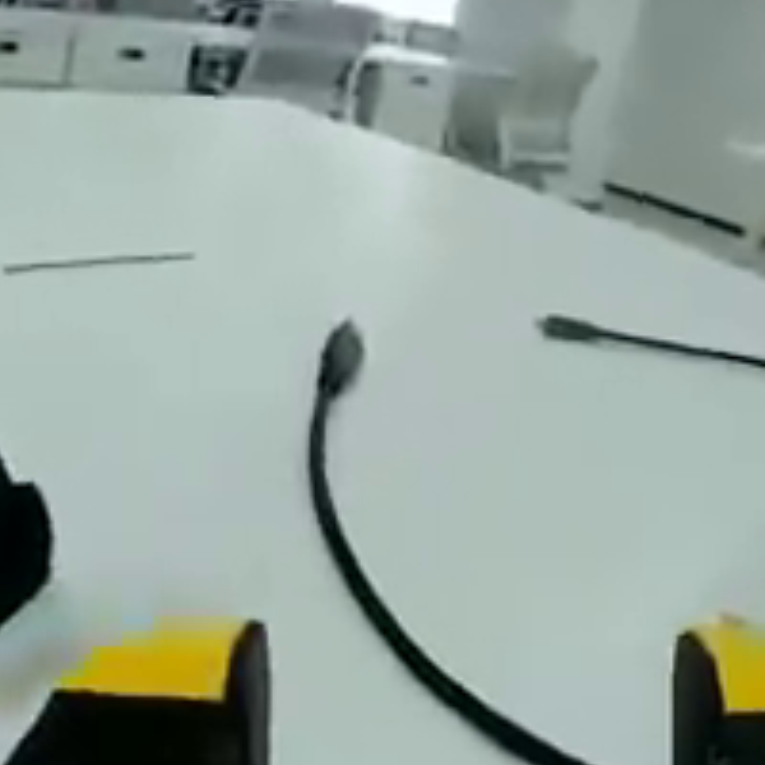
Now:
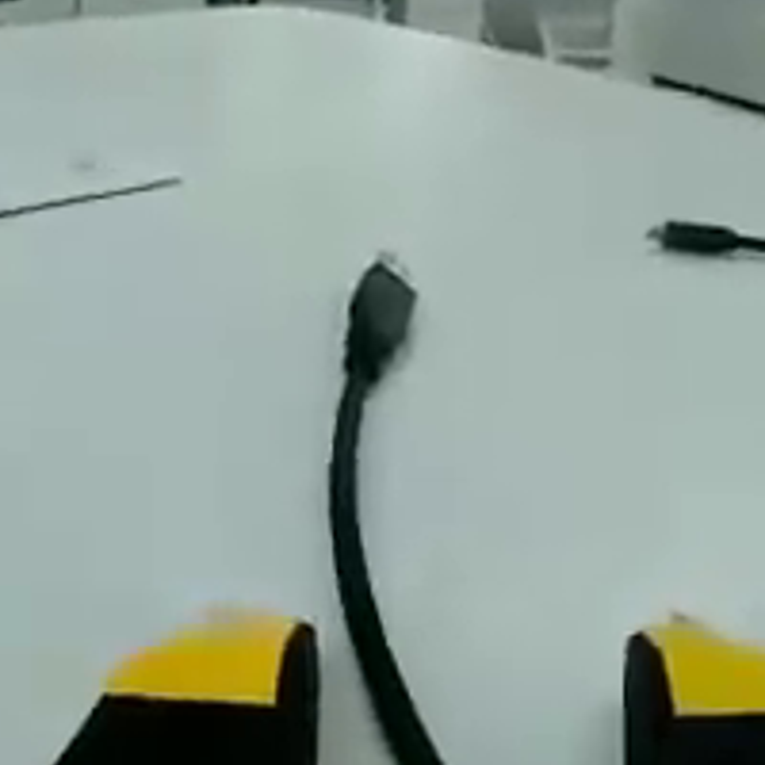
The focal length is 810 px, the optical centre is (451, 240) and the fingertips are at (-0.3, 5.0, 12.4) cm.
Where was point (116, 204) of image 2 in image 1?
[134, 269]
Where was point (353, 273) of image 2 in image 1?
[322, 333]
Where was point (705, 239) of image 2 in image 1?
[572, 325]
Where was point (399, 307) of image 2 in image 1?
[351, 355]
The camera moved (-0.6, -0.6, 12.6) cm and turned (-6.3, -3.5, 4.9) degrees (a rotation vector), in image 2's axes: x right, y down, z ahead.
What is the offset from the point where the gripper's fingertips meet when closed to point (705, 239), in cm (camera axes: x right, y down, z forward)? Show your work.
Match in image 1: (572, 325)
Lens distortion: too large to triangulate
Estimated depth ≈ 31.1 cm
Right of the camera ≈ 10.1 cm
Down from the camera ≈ -0.1 cm
From the fingertips = (right, down, depth) - fingertips = (10.1, -0.1, 31.1) - (-0.3, 5.0, 12.4) = (10.4, -5.1, 18.7) cm
Between the fingers? no
